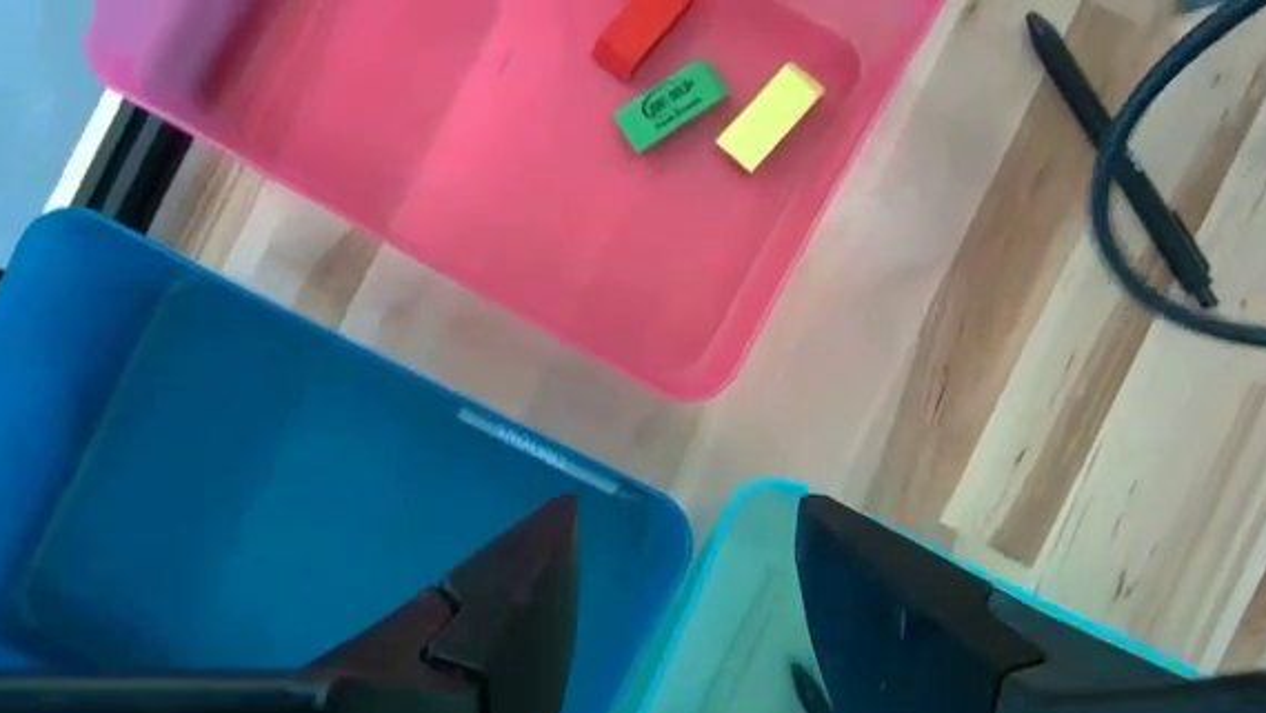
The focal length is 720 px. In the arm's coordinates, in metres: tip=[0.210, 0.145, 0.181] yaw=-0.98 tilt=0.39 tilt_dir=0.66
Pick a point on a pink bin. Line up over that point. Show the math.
Pink bin: at (420, 109)
Spot straight below the gripper: (676, 471)
Gap right in the image ≈ -0.109 m
Gap up in the image ≈ 0.157 m
Image right, in the arm's axes = (cos(yaw), sin(yaw)) = (cos(-0.98), sin(-0.98)) = (0.557, -0.830)
Image up, in the arm's axes = (-sin(yaw), cos(yaw)) = (0.830, 0.557)
Move = gap right * image right + gap up * image up = -0.109 * (0.557, -0.830) + 0.157 * (0.830, 0.557) = (0.070, 0.178) m
Target = tip + move = (0.210, 0.145) + (0.070, 0.178) = (0.280, 0.323) m
Distance to move = sqrt(0.070^2 + 0.178^2) = 0.191 m
Lined up already (within 0.02 m)? 0.191 >= 0.02, so no
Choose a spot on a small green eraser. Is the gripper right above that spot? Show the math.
Small green eraser: at (682, 98)
Spot straight below the gripper: (676, 471)
Gap right in the image ≈ 0.004 m
Gap up in the image ≈ 0.157 m
Image right, in the arm's axes = (cos(yaw), sin(yaw)) = (cos(-0.98), sin(-0.98)) = (0.557, -0.830)
Image up, in the arm's axes = (-sin(yaw), cos(yaw)) = (0.830, 0.557)
Move = gap right * image right + gap up * image up = 0.004 * (0.557, -0.830) + 0.157 * (0.830, 0.557) = (0.133, 0.084) m
Target = tip + move = (0.210, 0.145) + (0.133, 0.084) = (0.343, 0.229) m
Distance to move = sqrt(0.133^2 + 0.084^2) = 0.157 m
Lined up (within 0.02 m)? 0.157 >= 0.02, so no
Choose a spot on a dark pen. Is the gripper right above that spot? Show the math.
Dark pen: at (1176, 245)
Spot straight below the gripper: (676, 471)
Gap right in the image ≈ 0.211 m
Gap up in the image ≈ 0.093 m
Image right, in the arm's axes = (cos(yaw), sin(yaw)) = (cos(-0.98), sin(-0.98)) = (0.557, -0.830)
Image up, in the arm's axes = (-sin(yaw), cos(yaw)) = (0.830, 0.557)
Move = gap right * image right + gap up * image up = 0.211 * (0.557, -0.830) + 0.093 * (0.830, 0.557) = (0.195, -0.123) m
Target = tip + move = (0.210, 0.145) + (0.195, -0.123) = (0.405, 0.022) m
Distance to move = sqrt(0.195^2 + (-0.123)^2) = 0.231 m
Lined up (within 0.02 m)? 0.231 >= 0.02, so no
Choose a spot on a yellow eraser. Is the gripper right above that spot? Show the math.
Yellow eraser: at (791, 92)
Spot straight below the gripper: (676, 471)
Gap right in the image ≈ 0.050 m
Gap up in the image ≈ 0.159 m
Image right, in the arm's axes = (cos(yaw), sin(yaw)) = (cos(-0.98), sin(-0.98)) = (0.557, -0.830)
Image up, in the arm's axes = (-sin(yaw), cos(yaw)) = (0.830, 0.557)
Move = gap right * image right + gap up * image up = 0.050 * (0.557, -0.830) + 0.159 * (0.830, 0.557) = (0.160, 0.047) m
Target = tip + move = (0.210, 0.145) + (0.160, 0.047) = (0.370, 0.192) m
Distance to move = sqrt(0.160^2 + 0.047^2) = 0.167 m
Lined up (within 0.02 m)? 0.167 >= 0.02, so no
